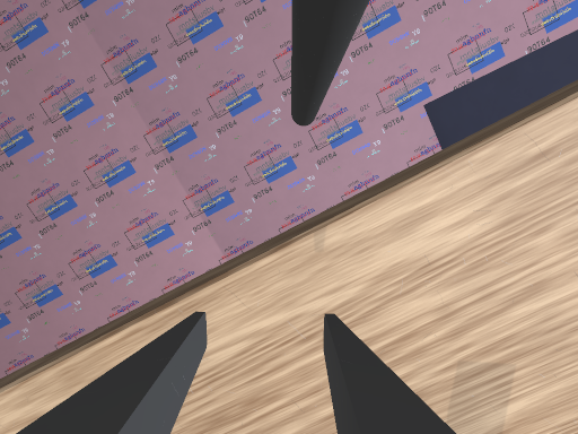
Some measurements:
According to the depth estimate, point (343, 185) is 994 millimeters from the camera.
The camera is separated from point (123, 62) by 925 millimeters.
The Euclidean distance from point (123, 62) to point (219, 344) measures 1129 millimeters.
